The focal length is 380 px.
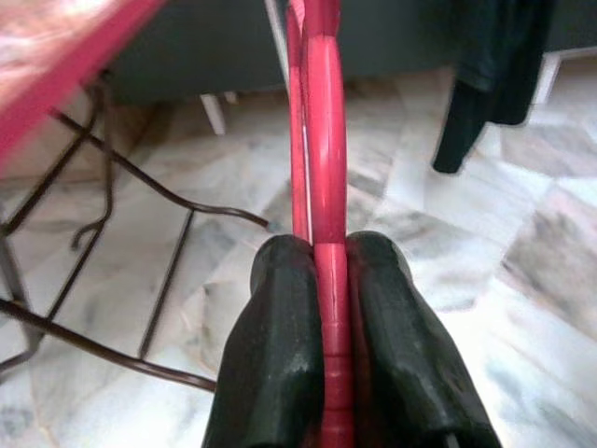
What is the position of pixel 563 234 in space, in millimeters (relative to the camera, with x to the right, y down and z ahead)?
(600, 24, 862)

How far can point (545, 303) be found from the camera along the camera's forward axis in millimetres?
762

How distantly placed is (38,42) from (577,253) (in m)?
0.99

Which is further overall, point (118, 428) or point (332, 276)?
point (118, 428)

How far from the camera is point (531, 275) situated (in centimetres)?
80.6

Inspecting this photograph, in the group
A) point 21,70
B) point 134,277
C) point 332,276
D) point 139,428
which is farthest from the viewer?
point 134,277

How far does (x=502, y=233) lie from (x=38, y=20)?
3.017ft

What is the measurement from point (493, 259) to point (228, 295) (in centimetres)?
61.3

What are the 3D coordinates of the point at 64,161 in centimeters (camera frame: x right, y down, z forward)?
(-40.4, -10.6, 63.4)

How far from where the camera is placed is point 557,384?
662 millimetres

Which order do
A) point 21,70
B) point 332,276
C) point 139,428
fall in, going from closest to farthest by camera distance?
point 332,276 → point 21,70 → point 139,428

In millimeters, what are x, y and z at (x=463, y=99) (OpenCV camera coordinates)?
(304, -237, 711)

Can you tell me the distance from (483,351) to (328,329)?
760mm

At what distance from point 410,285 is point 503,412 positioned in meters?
0.73

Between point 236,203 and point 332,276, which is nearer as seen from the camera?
point 332,276

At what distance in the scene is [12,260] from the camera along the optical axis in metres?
0.53

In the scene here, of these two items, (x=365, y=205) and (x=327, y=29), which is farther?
(x=365, y=205)

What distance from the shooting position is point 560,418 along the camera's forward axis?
628 millimetres

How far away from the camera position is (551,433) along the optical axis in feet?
2.02

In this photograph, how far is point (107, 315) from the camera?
90.4cm

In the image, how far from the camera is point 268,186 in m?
1.13

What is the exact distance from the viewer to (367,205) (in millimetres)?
1011
